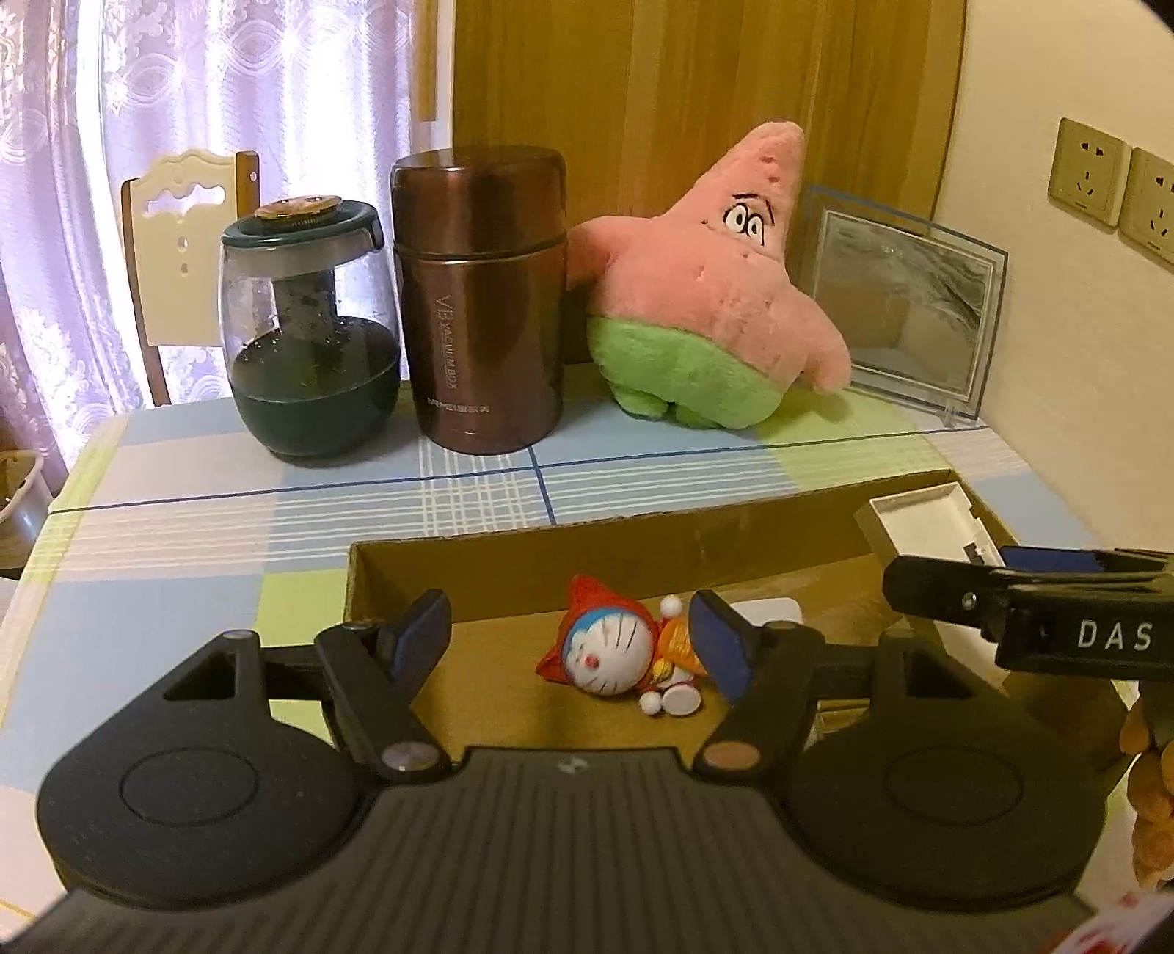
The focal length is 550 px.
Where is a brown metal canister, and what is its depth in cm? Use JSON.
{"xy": [478, 216], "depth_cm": 28.3}
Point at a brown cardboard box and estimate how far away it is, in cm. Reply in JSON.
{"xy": [805, 548], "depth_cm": 28.4}
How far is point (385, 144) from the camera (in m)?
0.988
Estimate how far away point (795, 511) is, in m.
0.264
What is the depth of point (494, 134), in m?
0.336
